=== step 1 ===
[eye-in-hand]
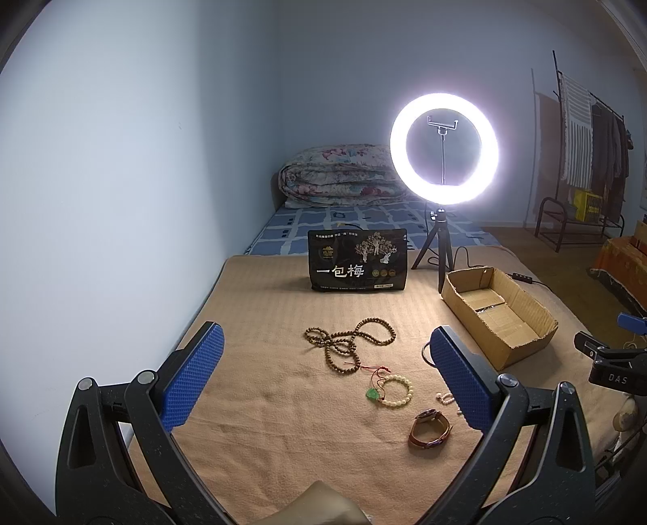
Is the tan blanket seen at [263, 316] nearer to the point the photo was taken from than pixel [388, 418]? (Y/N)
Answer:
N
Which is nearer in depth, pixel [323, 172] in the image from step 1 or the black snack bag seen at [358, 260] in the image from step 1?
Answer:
The black snack bag seen at [358, 260] in the image from step 1
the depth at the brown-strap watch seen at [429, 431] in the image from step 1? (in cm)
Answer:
About 26.8 cm
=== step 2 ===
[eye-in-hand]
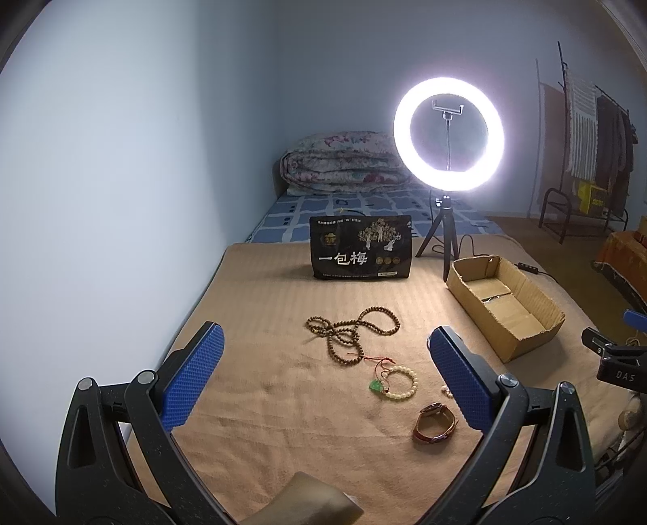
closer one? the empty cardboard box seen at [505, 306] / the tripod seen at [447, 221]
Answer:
The empty cardboard box
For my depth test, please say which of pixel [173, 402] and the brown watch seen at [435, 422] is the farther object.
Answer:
The brown watch seen at [435, 422]
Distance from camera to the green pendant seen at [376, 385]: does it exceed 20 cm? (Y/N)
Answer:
Y
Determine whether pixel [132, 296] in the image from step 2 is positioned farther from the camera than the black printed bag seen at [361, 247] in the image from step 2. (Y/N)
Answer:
N
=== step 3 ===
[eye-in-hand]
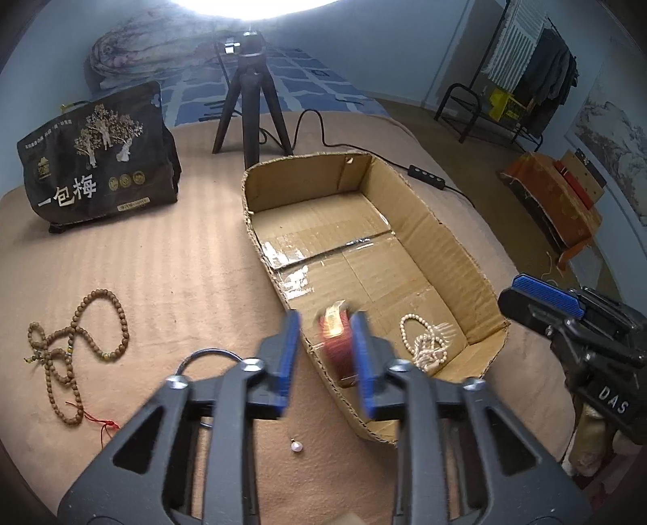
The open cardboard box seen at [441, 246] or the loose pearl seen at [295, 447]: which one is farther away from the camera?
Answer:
The open cardboard box
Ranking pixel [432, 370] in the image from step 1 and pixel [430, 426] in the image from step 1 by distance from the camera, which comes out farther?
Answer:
Pixel [432, 370] in the image from step 1
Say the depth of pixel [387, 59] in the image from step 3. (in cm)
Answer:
About 133.4 cm
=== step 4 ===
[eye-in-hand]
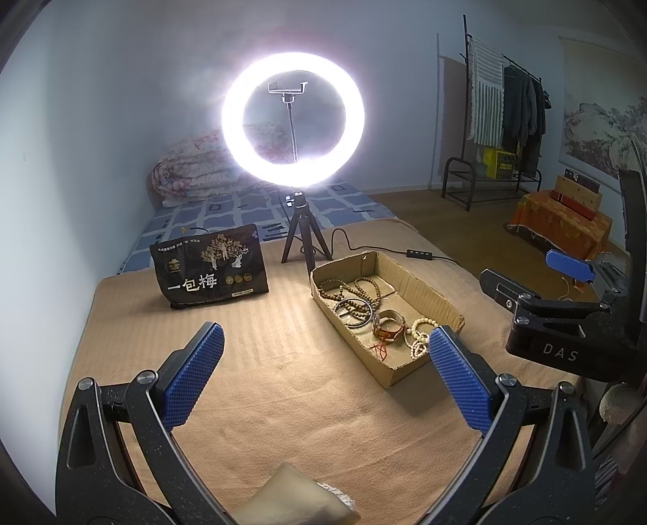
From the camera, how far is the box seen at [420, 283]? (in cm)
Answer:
About 45.0 cm
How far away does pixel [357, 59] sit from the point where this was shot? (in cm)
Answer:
About 141.6 cm
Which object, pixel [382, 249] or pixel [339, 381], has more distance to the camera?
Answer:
Pixel [382, 249]
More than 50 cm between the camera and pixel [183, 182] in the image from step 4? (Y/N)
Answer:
Y
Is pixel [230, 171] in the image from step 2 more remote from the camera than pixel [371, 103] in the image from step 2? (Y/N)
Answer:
N
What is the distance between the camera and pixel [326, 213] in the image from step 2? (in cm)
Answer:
About 105.7 cm
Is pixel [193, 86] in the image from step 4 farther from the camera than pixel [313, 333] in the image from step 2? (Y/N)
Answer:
Y
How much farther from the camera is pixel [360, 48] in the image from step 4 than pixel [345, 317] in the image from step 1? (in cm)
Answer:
83.8 cm
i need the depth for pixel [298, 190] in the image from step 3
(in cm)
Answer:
About 28.2 cm
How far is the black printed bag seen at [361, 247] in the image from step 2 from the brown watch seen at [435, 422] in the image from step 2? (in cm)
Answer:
About 40.6 cm
